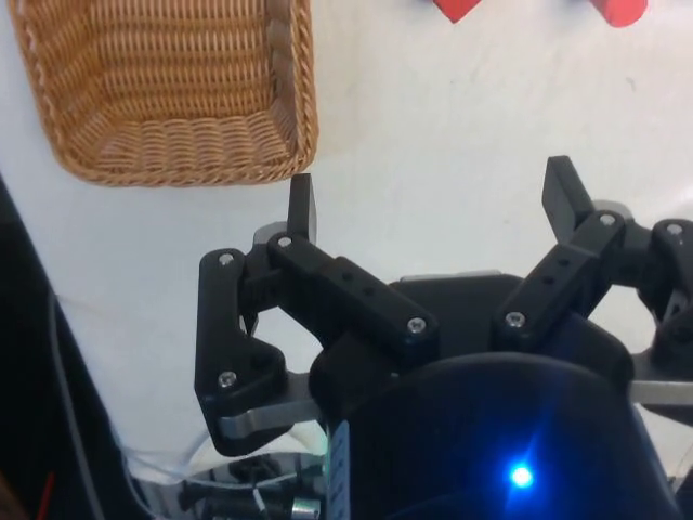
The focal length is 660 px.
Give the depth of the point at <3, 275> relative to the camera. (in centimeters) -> Approximately 105.0 centimeters.
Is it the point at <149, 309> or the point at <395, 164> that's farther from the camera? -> the point at <149, 309>
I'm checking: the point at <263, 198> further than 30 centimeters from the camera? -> Yes.
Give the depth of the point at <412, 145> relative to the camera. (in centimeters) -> 56.9 centimeters from the camera.
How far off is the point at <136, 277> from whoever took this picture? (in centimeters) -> It's 65.7 centimeters away.
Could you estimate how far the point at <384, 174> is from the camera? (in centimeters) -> It's about 58.9 centimeters away.
